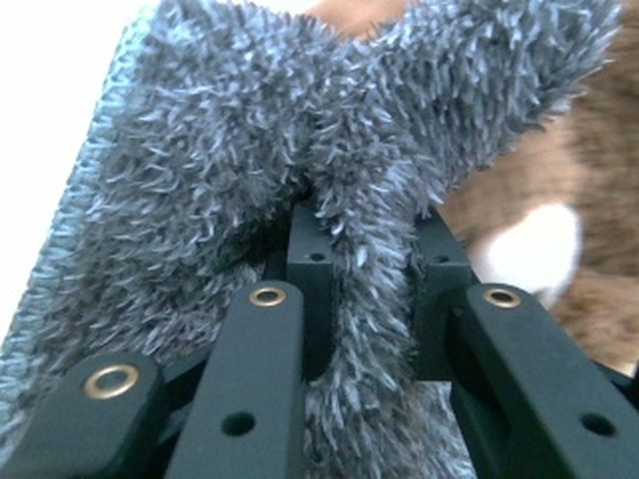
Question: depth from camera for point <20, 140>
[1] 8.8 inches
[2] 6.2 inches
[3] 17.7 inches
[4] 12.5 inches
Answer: 1

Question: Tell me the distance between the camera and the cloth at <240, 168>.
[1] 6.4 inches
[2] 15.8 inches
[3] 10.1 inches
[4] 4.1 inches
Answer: 4

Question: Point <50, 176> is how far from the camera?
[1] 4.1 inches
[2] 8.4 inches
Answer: 2

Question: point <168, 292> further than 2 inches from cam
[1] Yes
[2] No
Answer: 1

